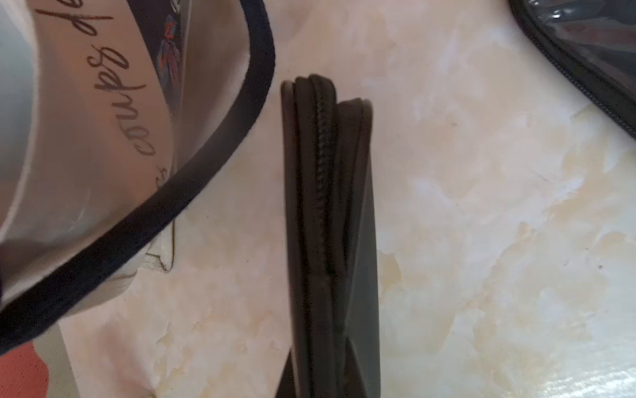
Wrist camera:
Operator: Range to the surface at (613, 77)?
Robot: 15.3 centimeters
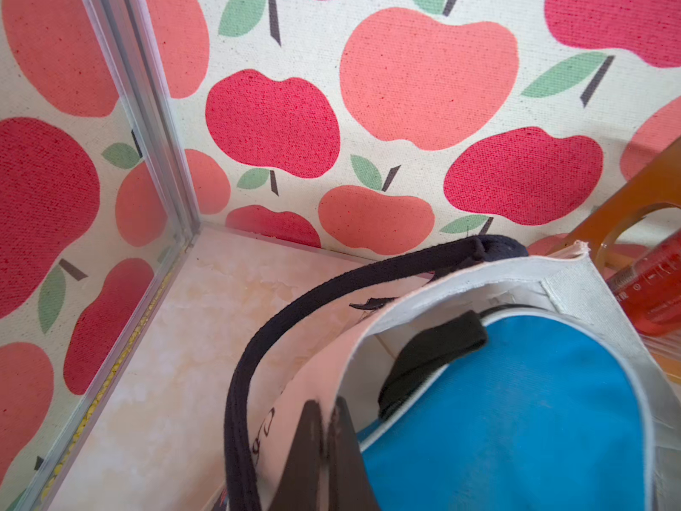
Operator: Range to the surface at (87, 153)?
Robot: 29.4 centimeters
